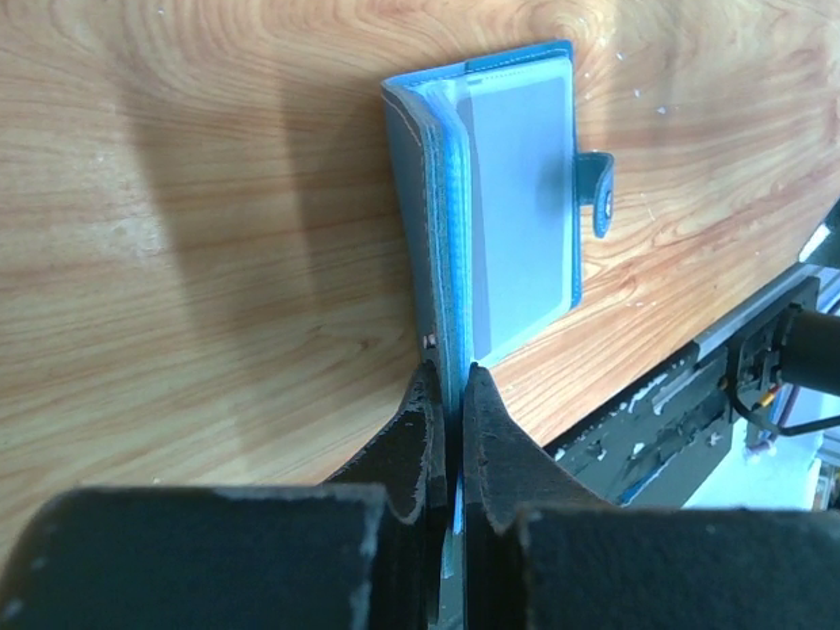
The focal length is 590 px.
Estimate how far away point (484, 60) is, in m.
0.172
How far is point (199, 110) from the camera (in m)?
0.127
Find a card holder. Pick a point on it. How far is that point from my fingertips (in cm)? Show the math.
Where the fingertips would meet: pixel (456, 379), depth ≈ 14.9 cm
Card holder: pixel (496, 176), depth ≈ 18.2 cm
Forward = object depth − fingertip depth = 18.2 − 14.9 = 3.3 cm
Right of the fingertips ≈ 1.2 cm
Down from the fingertips ≈ -5.9 cm
Distance = √(forward² + right² + down²) = √(3.3² + 1.2² + (-5.9)²) = 6.9 cm
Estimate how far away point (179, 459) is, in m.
0.140
